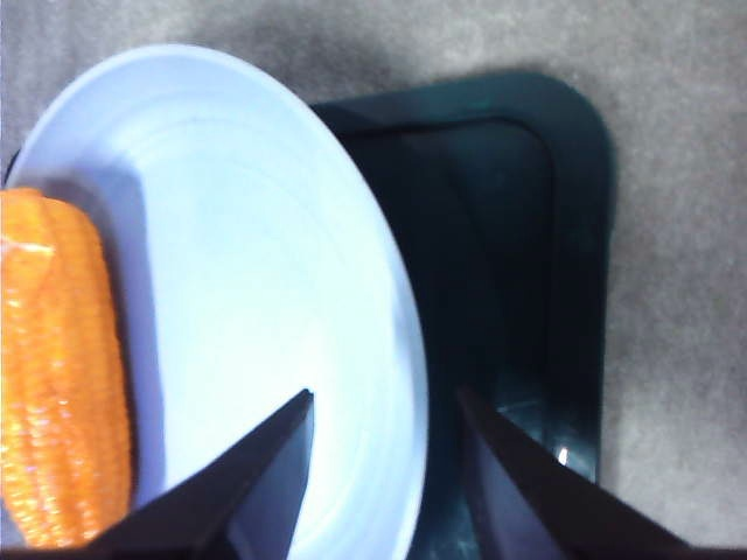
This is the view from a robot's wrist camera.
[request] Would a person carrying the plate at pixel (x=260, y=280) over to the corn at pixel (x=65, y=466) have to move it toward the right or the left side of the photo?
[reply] left
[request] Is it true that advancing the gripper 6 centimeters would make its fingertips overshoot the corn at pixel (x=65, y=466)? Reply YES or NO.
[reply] YES
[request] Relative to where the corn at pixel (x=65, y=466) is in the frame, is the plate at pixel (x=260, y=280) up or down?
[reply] up
